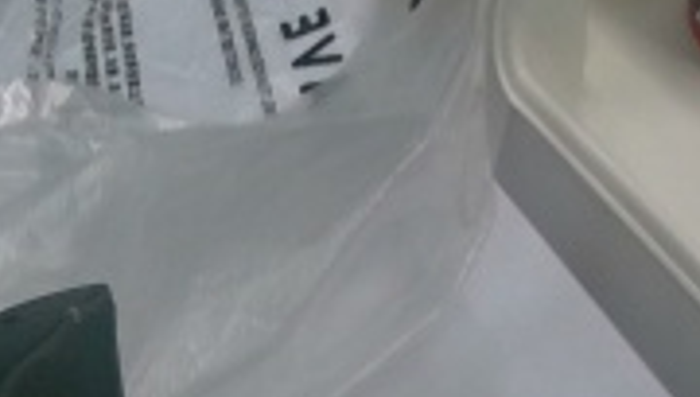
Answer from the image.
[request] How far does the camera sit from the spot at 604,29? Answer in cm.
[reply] approximately 23 cm
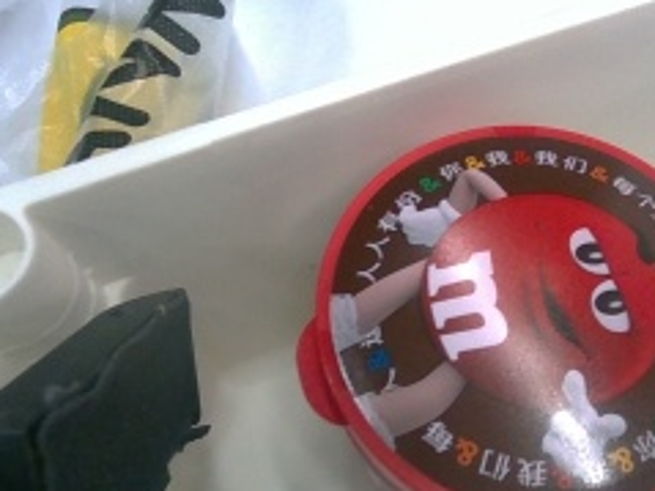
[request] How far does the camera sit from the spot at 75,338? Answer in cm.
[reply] approximately 8 cm
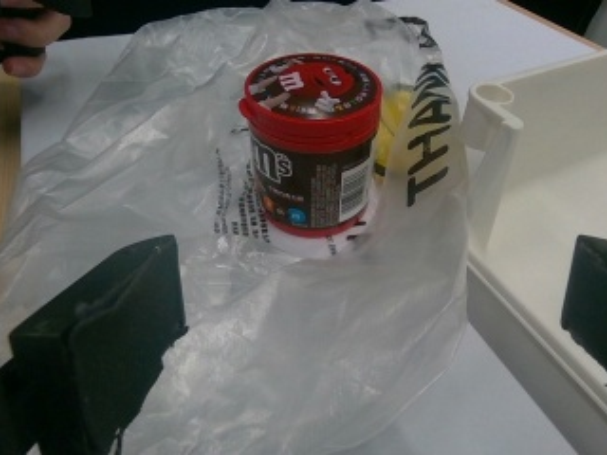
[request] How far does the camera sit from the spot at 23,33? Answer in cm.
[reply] approximately 28 cm
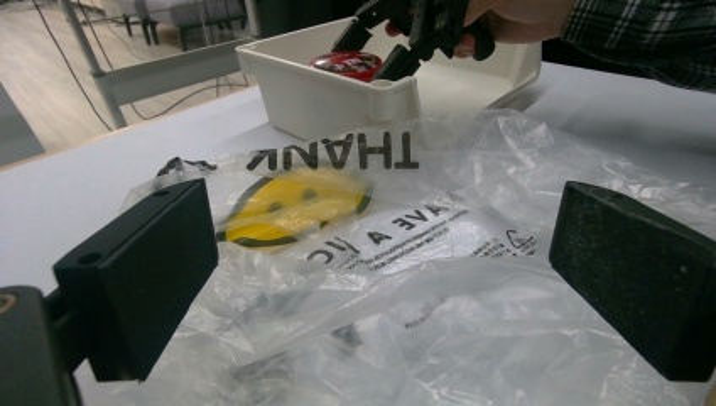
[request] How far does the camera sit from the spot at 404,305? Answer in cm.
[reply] approximately 19 cm
